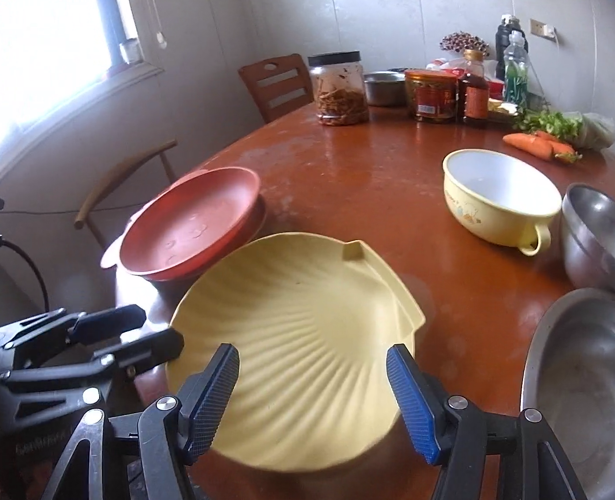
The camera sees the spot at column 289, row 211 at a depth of 27.2 centimeters.
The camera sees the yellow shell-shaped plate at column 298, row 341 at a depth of 15.6 centimeters.
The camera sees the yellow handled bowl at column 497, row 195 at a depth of 22.0 centimeters.
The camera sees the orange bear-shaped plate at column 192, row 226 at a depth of 25.2 centimeters.
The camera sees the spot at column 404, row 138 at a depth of 37.9 centimeters.
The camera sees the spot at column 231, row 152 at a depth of 45.6 centimeters.
